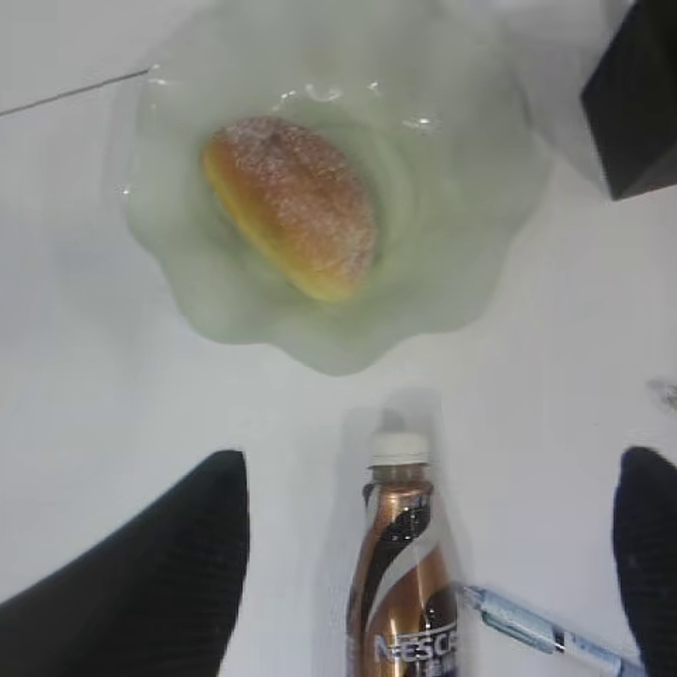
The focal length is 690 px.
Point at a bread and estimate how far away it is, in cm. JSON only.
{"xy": [288, 189], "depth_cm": 34.9}
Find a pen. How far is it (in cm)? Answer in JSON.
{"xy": [501, 614], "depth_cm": 37.9}
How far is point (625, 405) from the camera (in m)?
0.403
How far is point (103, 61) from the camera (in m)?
0.423
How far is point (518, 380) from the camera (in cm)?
40.4
